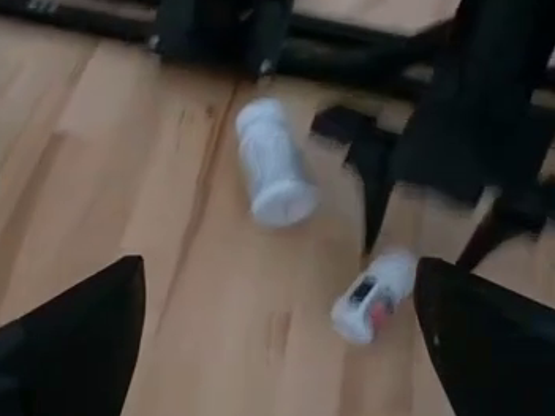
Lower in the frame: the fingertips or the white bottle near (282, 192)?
the fingertips
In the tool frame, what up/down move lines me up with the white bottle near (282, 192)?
6.9 cm down
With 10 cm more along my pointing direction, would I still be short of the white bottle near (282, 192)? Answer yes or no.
yes
